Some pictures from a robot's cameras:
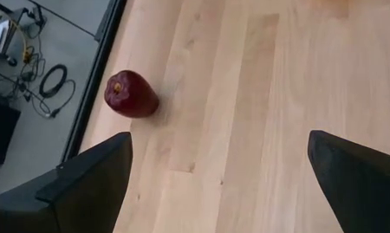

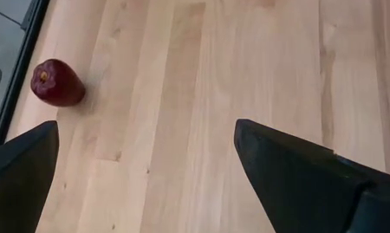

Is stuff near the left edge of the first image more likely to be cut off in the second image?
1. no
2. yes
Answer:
2
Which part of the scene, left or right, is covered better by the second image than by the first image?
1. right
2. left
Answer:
1
